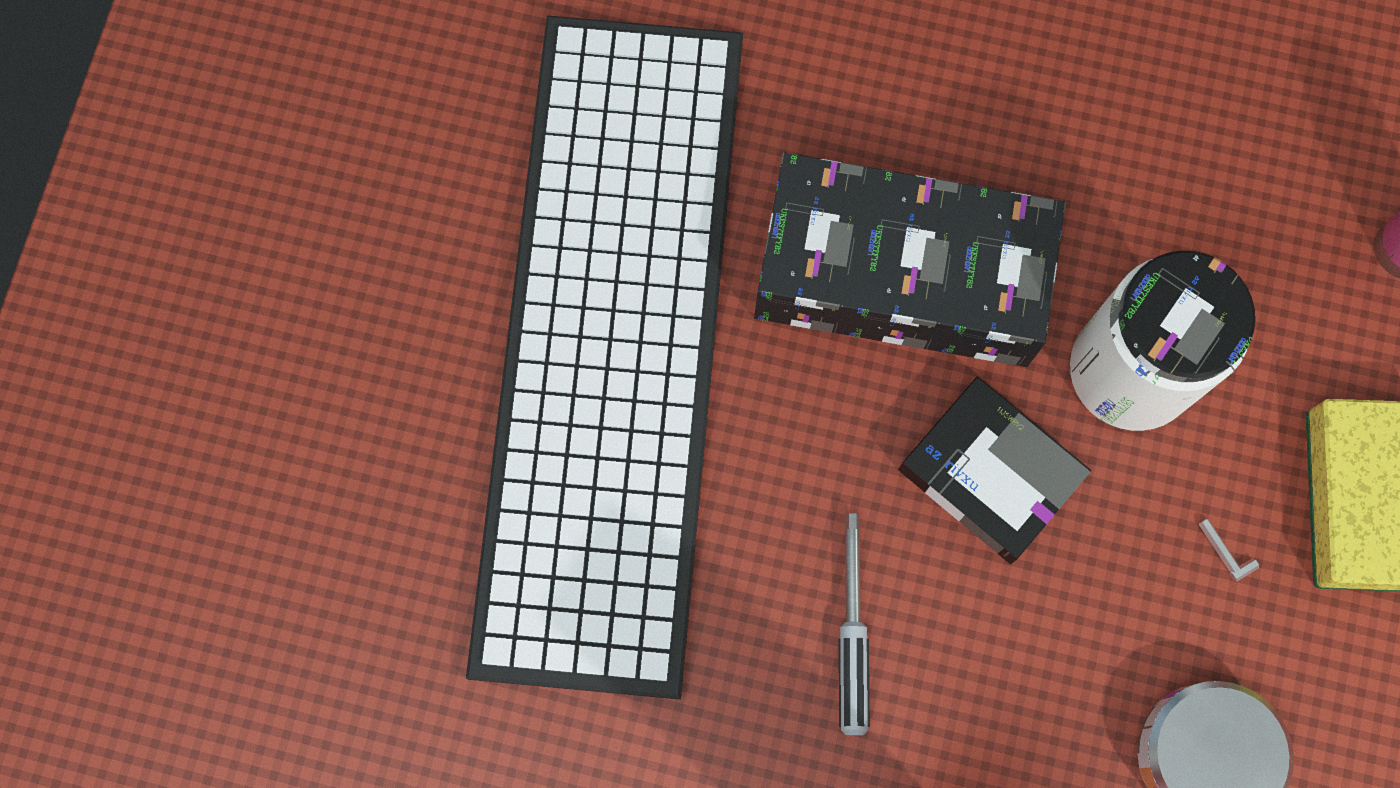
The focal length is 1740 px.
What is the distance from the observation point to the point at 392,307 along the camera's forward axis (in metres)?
1.111

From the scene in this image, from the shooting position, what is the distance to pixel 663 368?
108.5 cm

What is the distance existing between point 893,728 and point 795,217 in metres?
0.316

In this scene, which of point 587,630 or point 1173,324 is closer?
point 1173,324

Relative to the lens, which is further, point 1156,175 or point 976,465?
point 1156,175

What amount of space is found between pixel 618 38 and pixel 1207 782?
0.589m

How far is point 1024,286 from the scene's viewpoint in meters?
1.051

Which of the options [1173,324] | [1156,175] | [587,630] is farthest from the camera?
[1156,175]

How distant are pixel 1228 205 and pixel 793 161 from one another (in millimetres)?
293

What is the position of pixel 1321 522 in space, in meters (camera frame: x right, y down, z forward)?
(0.379, 0.078, 1.061)

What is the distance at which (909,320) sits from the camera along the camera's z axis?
1.051 meters

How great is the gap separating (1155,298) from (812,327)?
22.5 cm

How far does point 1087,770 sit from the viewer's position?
1.046 metres

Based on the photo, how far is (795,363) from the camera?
1.103 meters

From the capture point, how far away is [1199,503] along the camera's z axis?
3.555 ft

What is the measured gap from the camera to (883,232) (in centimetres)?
105.9

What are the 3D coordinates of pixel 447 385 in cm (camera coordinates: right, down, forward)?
(-16.0, -0.5, 109.9)
